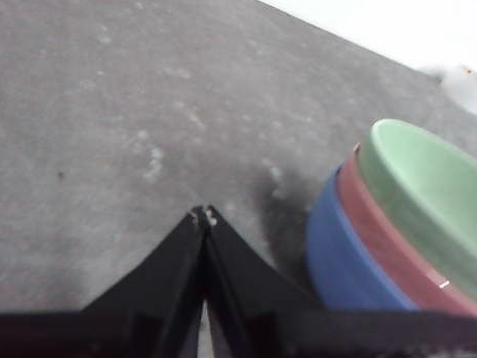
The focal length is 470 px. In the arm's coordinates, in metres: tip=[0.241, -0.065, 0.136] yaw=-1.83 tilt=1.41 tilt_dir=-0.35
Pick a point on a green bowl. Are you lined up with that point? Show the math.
Green bowl: pixel (460, 216)
Spot straight below the gripper: below the picture
Offset right in the picture ≈ 0.242 m
Offset up in the picture ≈ 0.169 m
Picture right, in the arm's axes = (cos(yaw), sin(yaw)) = (cos(-1.83), sin(-1.83)) = (-0.256, -0.967)
Picture up, in the arm's axes = (-sin(yaw), cos(yaw)) = (0.967, -0.256)
Move = offset right × picture right + offset up × picture up = 0.242 × (-0.256, -0.967) + 0.169 × (0.967, -0.256) = (0.101, -0.277) m
Goal = tip + move = (0.241, -0.065) + (0.101, -0.277) = (0.342, -0.342) m
Length of the move = √(0.101² + (-0.277)²) = 0.295 m
Lined up (within 0.02 m)? 0.295 ≥ 0.02, so no
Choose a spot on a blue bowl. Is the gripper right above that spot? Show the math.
Blue bowl: pixel (351, 280)
Spot straight below the gripper: below the picture
Offset right in the picture ≈ 0.128 m
Offset up in the picture ≈ 0.079 m
Picture right, in the arm's axes = (cos(yaw), sin(yaw)) = (cos(-1.83), sin(-1.83)) = (-0.256, -0.967)
Picture up, in the arm's axes = (-sin(yaw), cos(yaw)) = (0.967, -0.256)
Move = offset right × picture right + offset up × picture up = 0.128 × (-0.256, -0.967) + 0.079 × (0.967, -0.256) = (0.044, -0.144) m
Goal = tip + move = (0.241, -0.065) + (0.044, -0.144) = (0.285, -0.209) m
Length of the move = √(0.044² + (-0.144)²) = 0.151 m
Lined up (within 0.02 m)? 0.151 ≥ 0.02, so no
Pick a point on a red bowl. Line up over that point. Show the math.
Red bowl: pixel (400, 261)
Spot straight below the gripper: below the picture
Offset right in the picture ≈ 0.133 m
Offset up in the picture ≈ 0.072 m
Picture right, in the arm's axes = (cos(yaw), sin(yaw)) = (cos(-1.83), sin(-1.83)) = (-0.256, -0.967)
Picture up, in the arm's axes = (-sin(yaw), cos(yaw)) = (0.967, -0.256)
Move = offset right × picture right + offset up × picture up = 0.133 × (-0.256, -0.967) + 0.072 × (0.967, -0.256) = (0.036, -0.147) m
Goal = tip + move = (0.241, -0.065) + (0.036, -0.147) = (0.277, -0.212) m
Length of the move = √(0.036² + (-0.147)²) = 0.151 m
Lined up already (within 0.02 m)? 0.151 ≥ 0.02, so no
